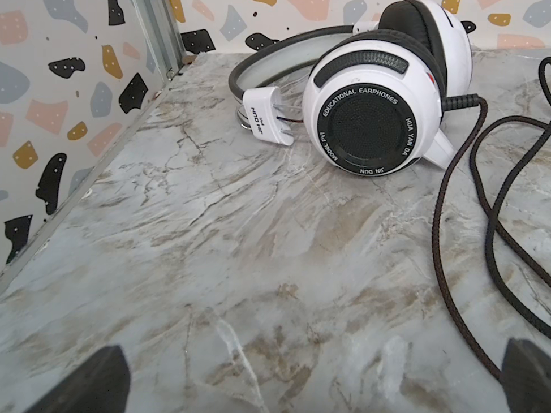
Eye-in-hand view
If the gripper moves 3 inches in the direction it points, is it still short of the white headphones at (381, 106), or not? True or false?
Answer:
True.
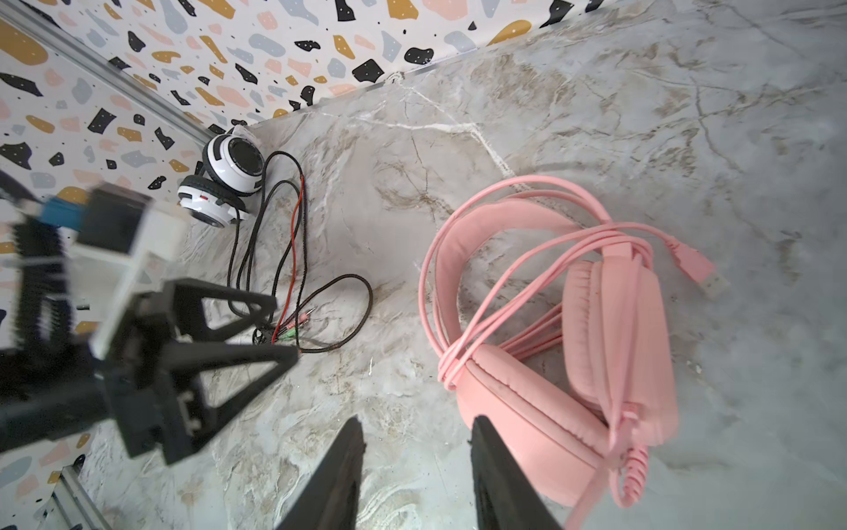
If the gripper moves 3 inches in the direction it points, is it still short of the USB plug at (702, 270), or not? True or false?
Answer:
True.
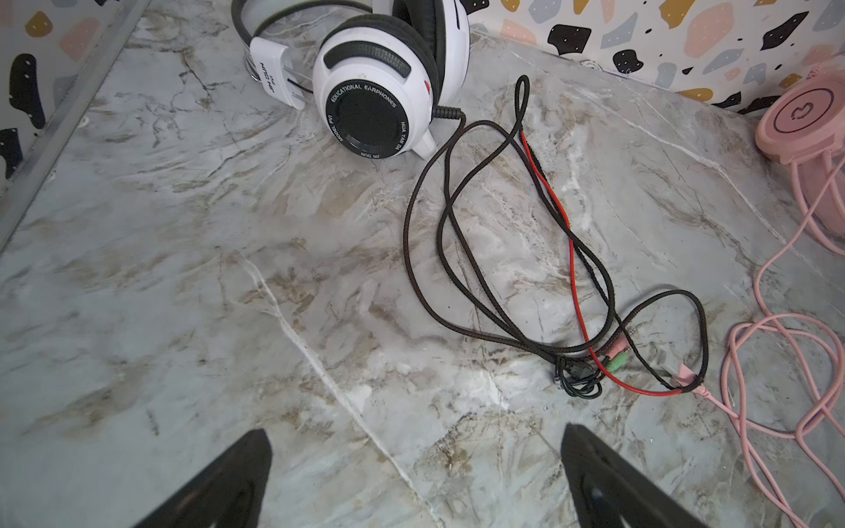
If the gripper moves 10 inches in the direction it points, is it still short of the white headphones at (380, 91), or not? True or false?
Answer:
False.
